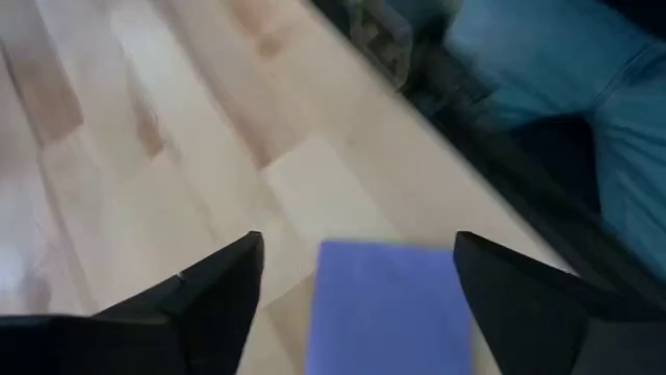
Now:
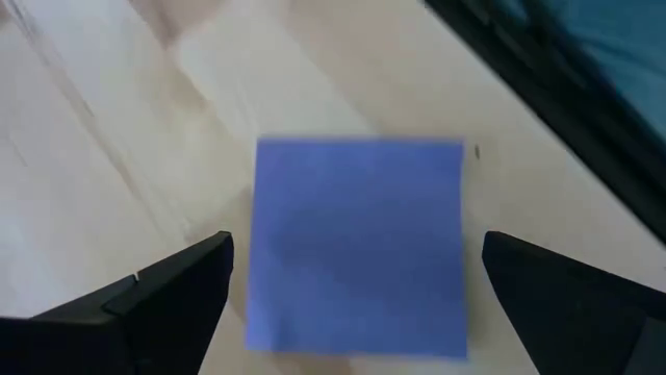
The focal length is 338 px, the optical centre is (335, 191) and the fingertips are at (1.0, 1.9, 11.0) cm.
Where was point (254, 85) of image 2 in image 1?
[317, 200]
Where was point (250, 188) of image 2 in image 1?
[313, 275]
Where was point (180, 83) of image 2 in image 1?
[267, 196]
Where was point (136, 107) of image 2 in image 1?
[237, 211]
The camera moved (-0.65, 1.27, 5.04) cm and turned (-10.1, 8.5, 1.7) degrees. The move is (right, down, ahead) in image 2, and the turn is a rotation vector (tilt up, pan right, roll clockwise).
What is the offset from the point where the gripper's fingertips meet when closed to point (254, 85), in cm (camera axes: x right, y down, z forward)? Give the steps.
Match in image 1: (317, 200)
Lens distortion: small
Without the rotation = (317, 200) rotated by (10.1, -8.5, -1.7) degrees = (265, 141)
Parallax in y = 141 - 85 = 56 px
Pixels from centre = 141 - 191 = -50 px
Depth = (focal length * move down - pixels from centre * move ahead) / parallax = (338 * 1.27 - (-50) * 5.04) / 56 = (429.26 - (-252)) / 56 = 681.26 / 56 = 12.2 cm
Right of the camera = (x - centre x) * depth / focal length = (254 - 335) * 12.2 / 338 = -2.9 cm
Down from the camera = (y - centre y) * depth / focal length = (85 - 191) * 12.2 / 338 = -3.8 cm
From the fingertips = (right, down, depth) - fingertips = (-2.9, -3.8, 12.2) - (1.0, 1.9, 11.0) = (-3.9, -5.7, 1.2) cm
Between the fingers? no
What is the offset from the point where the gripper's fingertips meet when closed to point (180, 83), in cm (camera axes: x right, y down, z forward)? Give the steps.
Match in image 1: (267, 196)
Lens distortion: small
Without the rotation = (267, 196) rotated by (10.1, -8.5, -1.7) degrees = (211, 138)
Parallax in y = 138 - 83 = 55 px
Pixels from centre = 138 - 191 = -53 px
Depth = (focal length * move down - pixels from centre * move ahead) / parallax = (338 * 1.27 - (-53) * 5.04) / 55 = (429.26 - (-267.12)) / 55 = 696.38 / 55 = 12.7 cm
Right of the camera = (x - centre x) * depth / focal length = (180 - 335) * 12.7 / 338 = -5.8 cm
Down from the camera = (y - centre y) * depth / focal length = (83 - 191) * 12.7 / 338 = -4.1 cm
From the fingertips = (right, down, depth) - fingertips = (-5.8, -4.1, 12.7) - (1.0, 1.9, 11.0) = (-6.8, -6.0, 1.7) cm
Between the fingers? no
